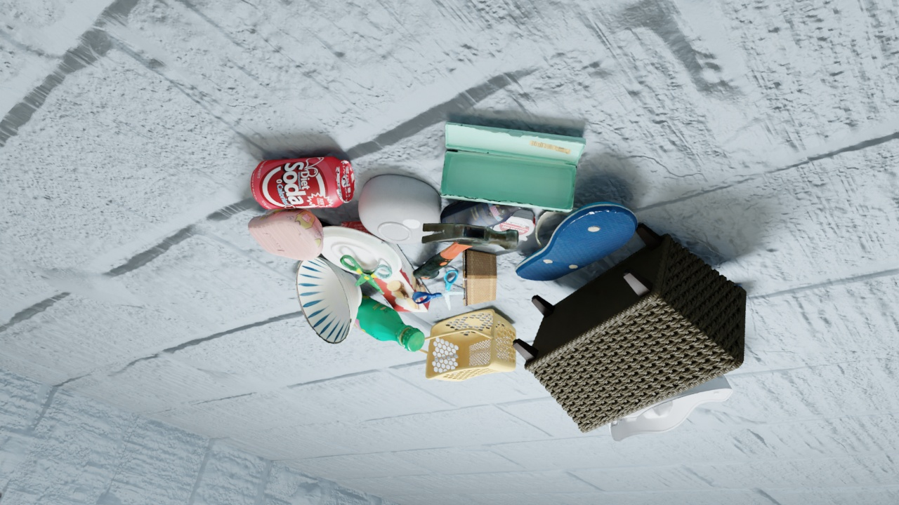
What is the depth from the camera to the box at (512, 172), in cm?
86.9
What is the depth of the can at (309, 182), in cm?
96.4
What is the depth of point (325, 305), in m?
1.21
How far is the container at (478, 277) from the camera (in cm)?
115.7
